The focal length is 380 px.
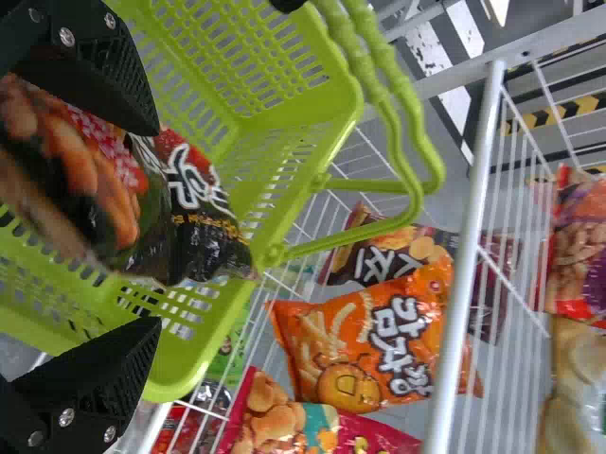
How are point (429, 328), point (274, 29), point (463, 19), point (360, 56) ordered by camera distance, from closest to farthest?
1. point (360, 56)
2. point (274, 29)
3. point (429, 328)
4. point (463, 19)

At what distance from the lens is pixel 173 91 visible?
427 mm

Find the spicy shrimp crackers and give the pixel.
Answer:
[194, 213]

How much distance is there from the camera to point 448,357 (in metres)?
0.199

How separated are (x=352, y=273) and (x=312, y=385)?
0.517 ft

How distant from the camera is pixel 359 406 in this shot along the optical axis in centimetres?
43.6

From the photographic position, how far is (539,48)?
29.7cm

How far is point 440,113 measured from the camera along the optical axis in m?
2.394

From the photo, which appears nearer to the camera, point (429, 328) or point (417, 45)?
point (429, 328)

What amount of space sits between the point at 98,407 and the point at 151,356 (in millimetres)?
32

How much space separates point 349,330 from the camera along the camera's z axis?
42.9 centimetres

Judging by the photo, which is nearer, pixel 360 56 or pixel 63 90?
pixel 63 90

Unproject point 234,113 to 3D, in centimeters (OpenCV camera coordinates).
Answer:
(-9.4, -14.5, 48.3)

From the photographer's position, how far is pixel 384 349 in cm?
42.4

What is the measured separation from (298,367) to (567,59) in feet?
11.501

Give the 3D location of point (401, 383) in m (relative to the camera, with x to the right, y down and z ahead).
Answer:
(0.109, 0.185, 0.432)

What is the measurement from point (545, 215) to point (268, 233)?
289 mm

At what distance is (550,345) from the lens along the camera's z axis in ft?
1.056
